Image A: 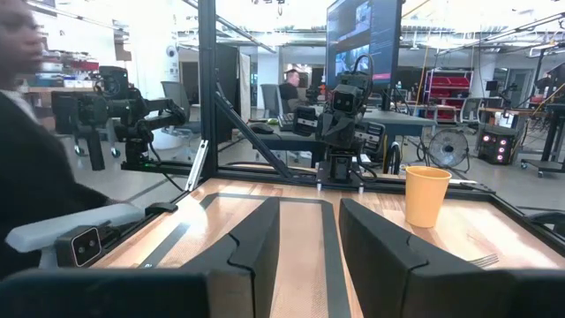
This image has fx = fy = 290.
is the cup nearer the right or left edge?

right

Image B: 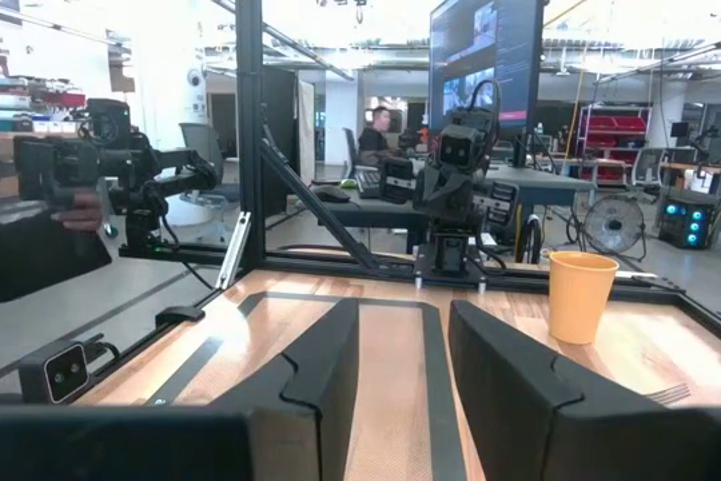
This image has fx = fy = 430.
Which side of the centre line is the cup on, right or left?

right

